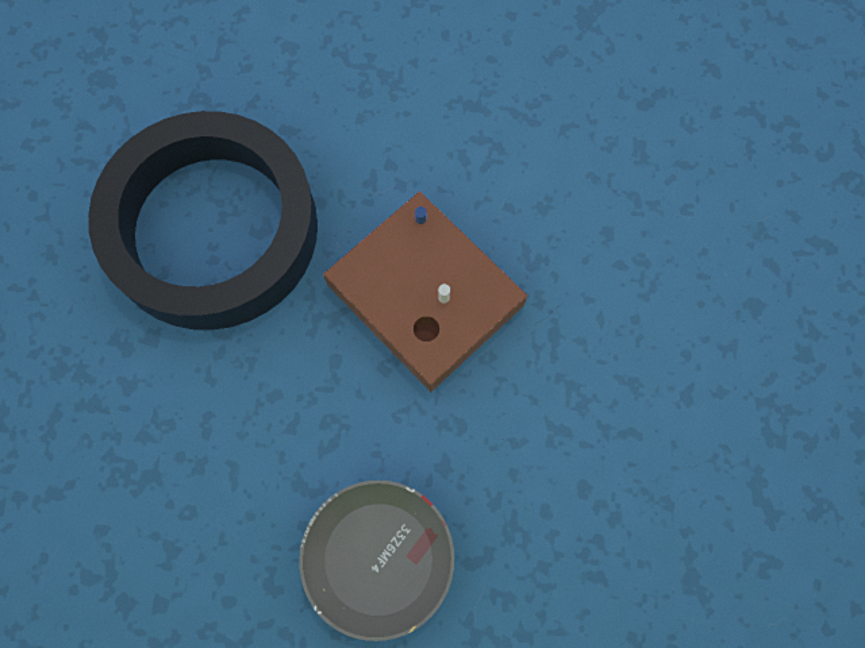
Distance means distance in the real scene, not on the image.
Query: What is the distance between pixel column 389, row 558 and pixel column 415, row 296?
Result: About 0.117 meters
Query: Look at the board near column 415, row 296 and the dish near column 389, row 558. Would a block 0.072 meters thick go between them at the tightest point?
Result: No
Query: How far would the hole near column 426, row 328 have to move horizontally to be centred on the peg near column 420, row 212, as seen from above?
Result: About 0.054 meters
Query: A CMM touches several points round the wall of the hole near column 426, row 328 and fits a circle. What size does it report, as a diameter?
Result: About 0.012 meters
